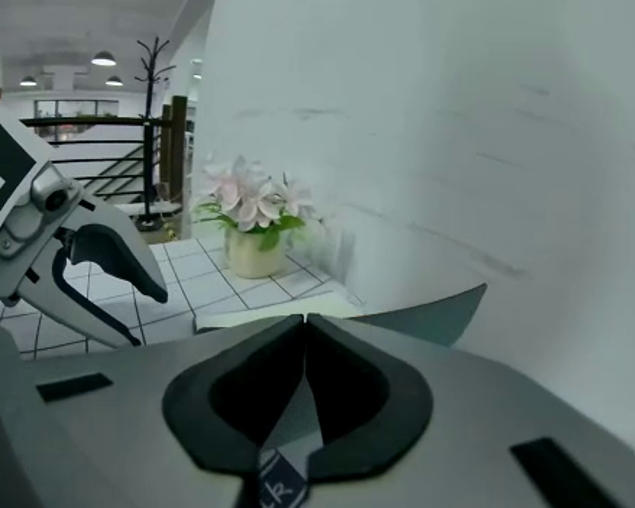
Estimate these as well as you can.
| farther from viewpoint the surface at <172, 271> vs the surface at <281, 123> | the surface at <281, 123> |
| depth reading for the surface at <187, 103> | 1673 mm |
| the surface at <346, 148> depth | 345 mm |
